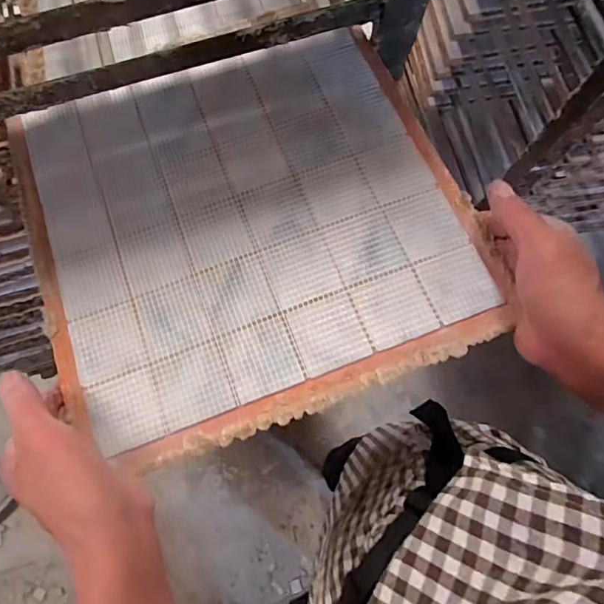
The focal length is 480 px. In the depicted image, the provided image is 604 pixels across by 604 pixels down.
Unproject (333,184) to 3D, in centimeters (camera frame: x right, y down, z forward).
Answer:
(2.4, -9.5, 37.9)

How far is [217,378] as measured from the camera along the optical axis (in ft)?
1.127

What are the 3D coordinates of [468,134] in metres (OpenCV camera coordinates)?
(0.439, -0.452, 1.281)

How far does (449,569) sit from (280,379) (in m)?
0.150

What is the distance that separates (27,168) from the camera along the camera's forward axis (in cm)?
37.8

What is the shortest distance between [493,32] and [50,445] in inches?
46.38

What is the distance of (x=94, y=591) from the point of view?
0.263 metres

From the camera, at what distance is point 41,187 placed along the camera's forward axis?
0.376 meters

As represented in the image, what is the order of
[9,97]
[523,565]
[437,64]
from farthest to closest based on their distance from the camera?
[437,64] → [9,97] → [523,565]

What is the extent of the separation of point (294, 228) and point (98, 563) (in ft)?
0.801

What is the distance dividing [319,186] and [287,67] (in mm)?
123

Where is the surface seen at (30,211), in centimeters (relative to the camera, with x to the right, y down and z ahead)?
(-22.5, -7.5, 37.1)

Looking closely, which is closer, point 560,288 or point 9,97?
point 560,288

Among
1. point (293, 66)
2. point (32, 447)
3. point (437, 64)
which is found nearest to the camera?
point (32, 447)

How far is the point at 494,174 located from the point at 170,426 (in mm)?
1087

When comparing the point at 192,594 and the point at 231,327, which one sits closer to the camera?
the point at 231,327

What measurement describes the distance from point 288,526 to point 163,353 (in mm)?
1127

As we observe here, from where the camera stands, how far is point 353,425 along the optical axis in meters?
1.405

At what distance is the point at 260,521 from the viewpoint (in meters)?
1.333

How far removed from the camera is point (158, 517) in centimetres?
133.7

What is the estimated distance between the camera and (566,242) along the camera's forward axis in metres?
0.315

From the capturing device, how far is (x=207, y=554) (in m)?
1.310

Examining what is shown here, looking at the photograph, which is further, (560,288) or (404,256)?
(404,256)
